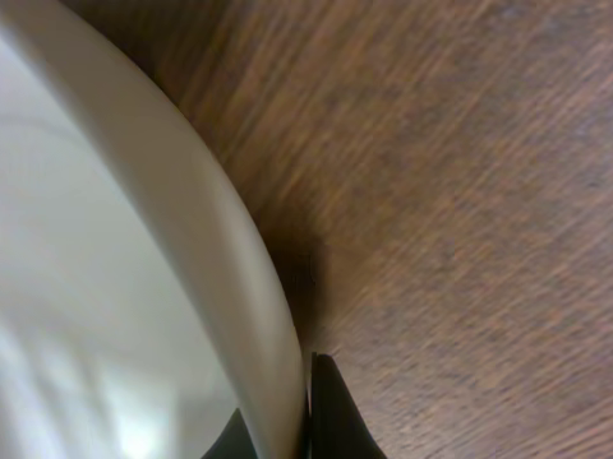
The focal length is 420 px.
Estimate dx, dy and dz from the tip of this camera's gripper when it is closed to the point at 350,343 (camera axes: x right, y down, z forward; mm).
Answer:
(16, -5, 12)

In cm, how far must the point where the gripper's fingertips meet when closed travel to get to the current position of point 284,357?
1.9

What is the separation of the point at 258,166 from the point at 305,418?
0.056 meters

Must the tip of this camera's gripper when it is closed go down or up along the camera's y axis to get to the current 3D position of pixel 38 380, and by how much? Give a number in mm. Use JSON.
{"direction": "down", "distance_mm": 23}

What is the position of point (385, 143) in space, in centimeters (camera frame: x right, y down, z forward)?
(1.6, -1.8, 8.7)

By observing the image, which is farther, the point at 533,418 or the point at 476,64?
the point at 533,418

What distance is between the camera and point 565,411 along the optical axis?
0.313 feet

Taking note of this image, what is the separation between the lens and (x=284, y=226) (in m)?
0.101

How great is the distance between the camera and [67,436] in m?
0.154

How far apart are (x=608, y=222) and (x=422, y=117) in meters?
0.040

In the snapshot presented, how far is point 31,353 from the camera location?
14.7 centimetres

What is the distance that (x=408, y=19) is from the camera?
3.05 inches

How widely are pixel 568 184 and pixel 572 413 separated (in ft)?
0.175

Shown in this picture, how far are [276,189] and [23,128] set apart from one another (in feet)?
0.240

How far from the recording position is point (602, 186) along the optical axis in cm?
7.8

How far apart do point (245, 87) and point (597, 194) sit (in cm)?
7.3

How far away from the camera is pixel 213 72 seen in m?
0.092

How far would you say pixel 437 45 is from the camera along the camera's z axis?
0.077 metres

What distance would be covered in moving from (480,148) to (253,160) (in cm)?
4.9

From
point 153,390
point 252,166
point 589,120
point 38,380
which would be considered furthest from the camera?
point 38,380

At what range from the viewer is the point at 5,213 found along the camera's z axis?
12.4cm

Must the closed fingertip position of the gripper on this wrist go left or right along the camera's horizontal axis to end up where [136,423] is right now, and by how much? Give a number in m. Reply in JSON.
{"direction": "left", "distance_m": 0.054}

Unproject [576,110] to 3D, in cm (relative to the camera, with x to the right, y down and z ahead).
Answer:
(4.8, -2.1, 7.5)

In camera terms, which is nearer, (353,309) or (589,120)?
(589,120)

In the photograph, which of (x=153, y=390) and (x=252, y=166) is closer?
(x=252, y=166)

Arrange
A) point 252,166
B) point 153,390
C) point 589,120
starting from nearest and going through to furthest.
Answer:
1. point 589,120
2. point 252,166
3. point 153,390

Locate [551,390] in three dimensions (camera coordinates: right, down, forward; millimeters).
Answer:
(55, 36, 95)
